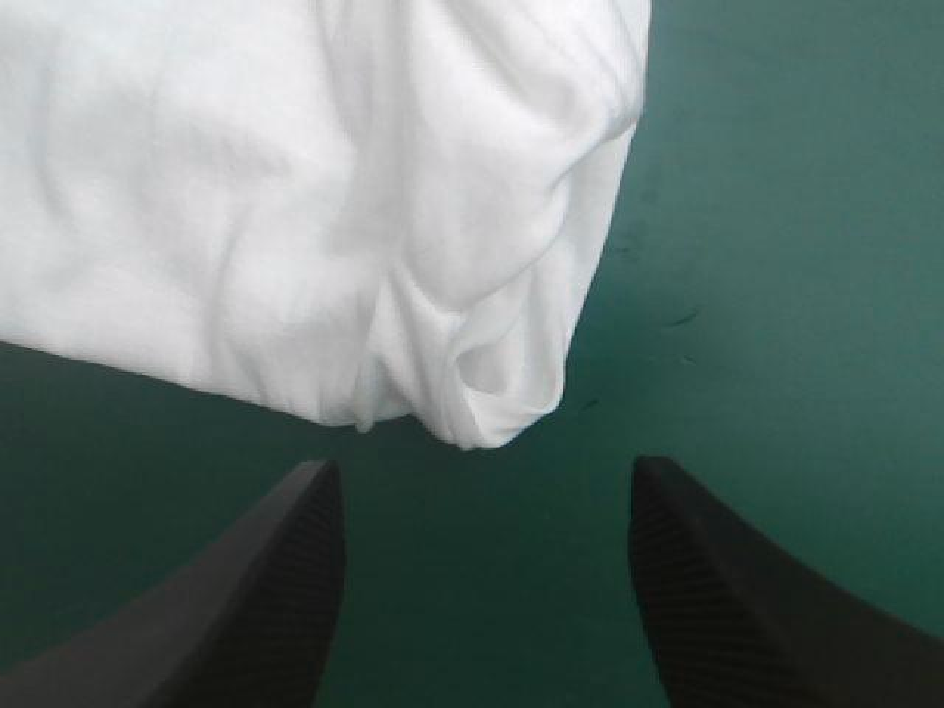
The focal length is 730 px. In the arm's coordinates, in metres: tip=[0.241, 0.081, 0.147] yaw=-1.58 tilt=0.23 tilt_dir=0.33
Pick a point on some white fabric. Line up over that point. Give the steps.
White fabric: pixel (329, 213)
Where the gripper would land: (493, 418)
Error right in the image: about -0.042 m
Error up in the image: about 0.049 m
Image right, in the arm's axes = (cos(yaw), sin(yaw)) = (cos(-1.58), sin(-1.58)) = (-0.009, -1.000)
Image up, in the arm's axes = (-sin(yaw), cos(yaw)) = (1.000, -0.009)
Move = error right * image right + error up * image up = -0.042 * (-0.009, -1.000) + 0.049 * (1.000, -0.009) = (0.049, 0.042) m
New position = tip + move = (0.241, 0.081) + (0.049, 0.042) = (0.290, 0.123) m
Distance to move = sqrt(0.049^2 + 0.042^2) = 0.065 m
Lined up to begin with (within 0.02 m)? 0.065 >= 0.02, so no
